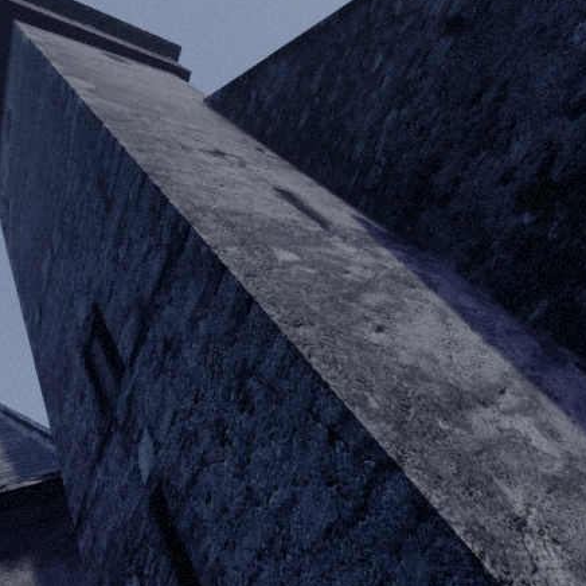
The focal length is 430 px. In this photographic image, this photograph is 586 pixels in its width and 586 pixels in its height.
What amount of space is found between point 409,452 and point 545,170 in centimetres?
276

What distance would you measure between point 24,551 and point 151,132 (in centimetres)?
442

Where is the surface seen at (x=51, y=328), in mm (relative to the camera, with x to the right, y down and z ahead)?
(-2737, 396, 4660)

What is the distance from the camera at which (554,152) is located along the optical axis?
10.9ft

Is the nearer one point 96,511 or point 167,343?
point 167,343

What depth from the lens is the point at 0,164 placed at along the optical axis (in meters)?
7.40

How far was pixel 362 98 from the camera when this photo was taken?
4548mm

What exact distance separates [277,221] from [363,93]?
2.29 m

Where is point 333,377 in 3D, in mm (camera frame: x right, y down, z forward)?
(153, 329, 1752)

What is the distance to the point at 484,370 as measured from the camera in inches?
94.5

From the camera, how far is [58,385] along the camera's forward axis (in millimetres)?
4441

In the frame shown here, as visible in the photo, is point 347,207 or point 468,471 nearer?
point 468,471

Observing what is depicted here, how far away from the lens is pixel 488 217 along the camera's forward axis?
12.0ft

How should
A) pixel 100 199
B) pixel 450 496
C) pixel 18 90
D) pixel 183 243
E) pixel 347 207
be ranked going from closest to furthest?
pixel 450 496 < pixel 183 243 < pixel 100 199 < pixel 347 207 < pixel 18 90

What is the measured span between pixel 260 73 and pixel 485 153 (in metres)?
3.52

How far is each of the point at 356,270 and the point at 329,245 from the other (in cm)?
34

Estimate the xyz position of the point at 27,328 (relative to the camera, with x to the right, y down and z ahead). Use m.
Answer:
(-3.62, 0.48, 5.58)

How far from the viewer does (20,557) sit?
4277 mm

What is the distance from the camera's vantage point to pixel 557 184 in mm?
3308

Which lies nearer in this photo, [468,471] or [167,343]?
[468,471]

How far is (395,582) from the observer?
1.50 m

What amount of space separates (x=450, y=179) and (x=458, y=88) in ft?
2.59

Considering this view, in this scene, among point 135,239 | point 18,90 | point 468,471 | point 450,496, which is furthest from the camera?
point 18,90
